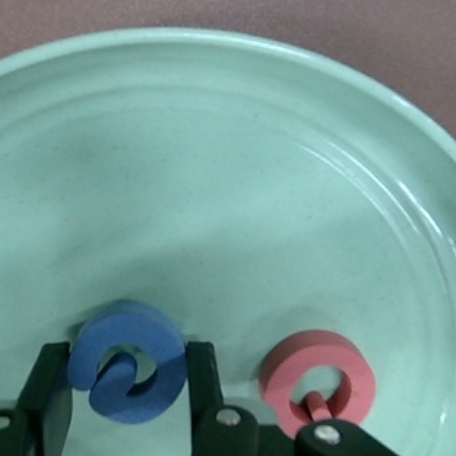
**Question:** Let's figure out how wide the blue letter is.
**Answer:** About 29 mm.

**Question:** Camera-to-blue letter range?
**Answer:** Close to 148 mm.

